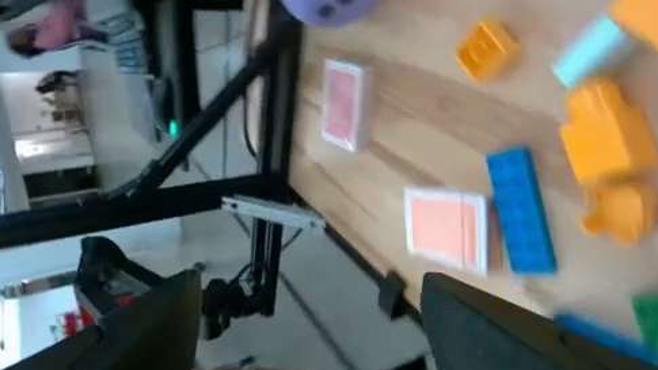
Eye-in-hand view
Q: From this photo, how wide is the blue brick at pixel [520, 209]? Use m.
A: 0.031 metres
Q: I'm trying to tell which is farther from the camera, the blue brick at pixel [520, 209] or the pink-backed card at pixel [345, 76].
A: the pink-backed card
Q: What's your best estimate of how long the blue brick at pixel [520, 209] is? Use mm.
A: 94 millimetres
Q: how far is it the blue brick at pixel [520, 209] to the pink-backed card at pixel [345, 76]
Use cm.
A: 23.7 centimetres
